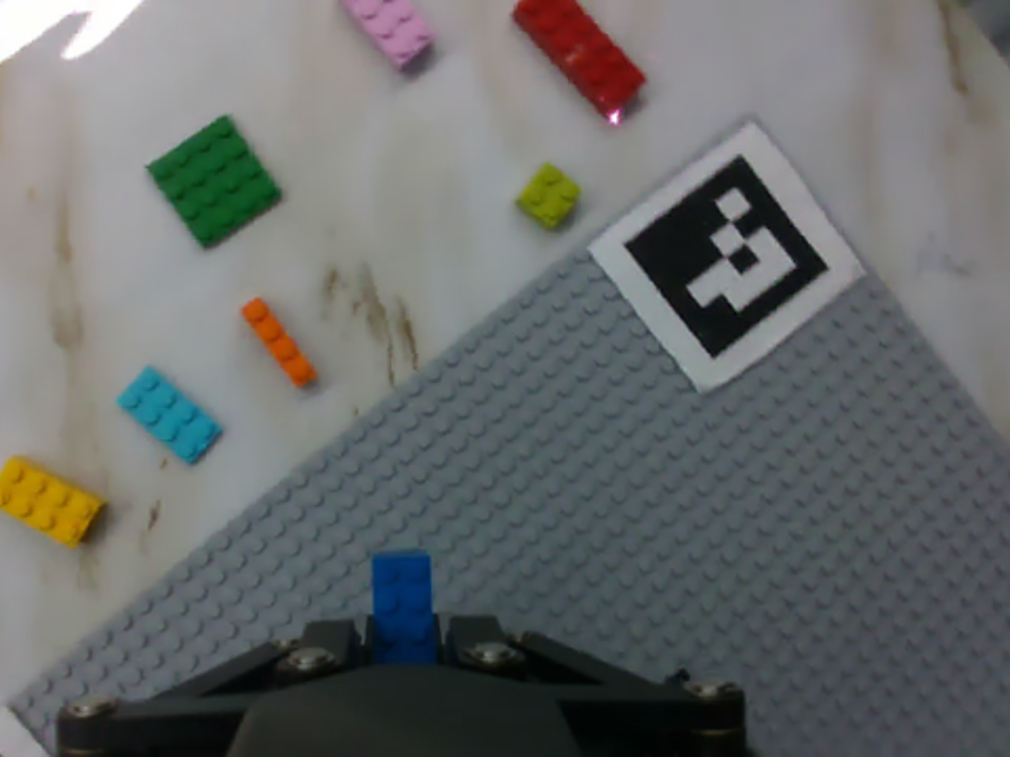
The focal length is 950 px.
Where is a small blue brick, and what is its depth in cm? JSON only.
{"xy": [175, 421], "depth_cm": 31.0}
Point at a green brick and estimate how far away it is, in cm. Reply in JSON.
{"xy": [209, 175], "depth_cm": 31.0}
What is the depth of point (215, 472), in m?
0.31
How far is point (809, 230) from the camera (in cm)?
32.3
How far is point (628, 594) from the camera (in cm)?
32.0
